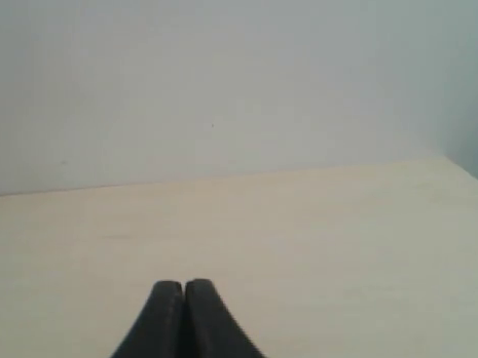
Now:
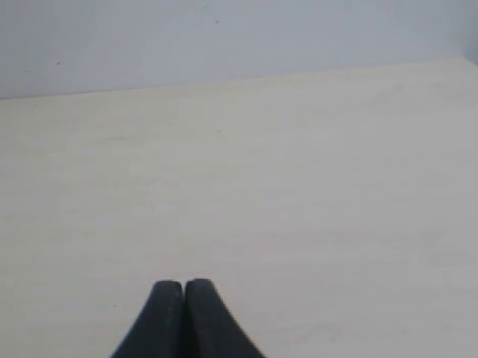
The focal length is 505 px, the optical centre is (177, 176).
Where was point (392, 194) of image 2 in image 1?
[380, 300]
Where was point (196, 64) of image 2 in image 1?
[193, 161]
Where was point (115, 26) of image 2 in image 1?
[118, 128]
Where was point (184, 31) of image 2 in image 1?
[182, 133]
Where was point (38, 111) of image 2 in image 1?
[42, 207]
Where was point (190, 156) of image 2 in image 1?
[188, 256]
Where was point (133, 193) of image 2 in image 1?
[133, 296]
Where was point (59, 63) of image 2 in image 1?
[64, 161]
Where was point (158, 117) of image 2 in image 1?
[157, 214]
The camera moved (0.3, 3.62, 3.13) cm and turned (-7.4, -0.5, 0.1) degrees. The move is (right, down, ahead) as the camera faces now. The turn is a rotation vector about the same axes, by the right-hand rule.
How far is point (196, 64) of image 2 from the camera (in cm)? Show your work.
Same point in image 1: (193, 161)
Lens distortion: small
With the camera's turn undone = (193, 161) rotated by (7.4, 0.5, -0.1) degrees = (198, 95)
Shift in y = 95 - 64 = 31 px
Pixels from centre = 95 - 176 = -81 px
Depth = (focal length * move down - pixels from centre * move ahead) / shift = (505 * 3.62 - (-81) * 3.13) / 31 = (1828.1 - (-253.53)) / 31 = 2081.63 / 31 = 67.1 cm
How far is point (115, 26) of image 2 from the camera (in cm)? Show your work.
Same point in image 1: (118, 128)
Lens distortion: small
With the camera's turn undone = (118, 128) rotated by (7.4, 0.5, -0.1) degrees = (121, 61)
Shift in y = 61 - 26 = 35 px
Pixels from centre = 61 - 176 = -115 px
Depth = (focal length * move down - pixels from centre * move ahead) / shift = (505 * 3.62 - (-115) * 3.13) / 35 = (1828.1 - (-359.95)) / 35 = 2188.05 / 35 = 62.5 cm
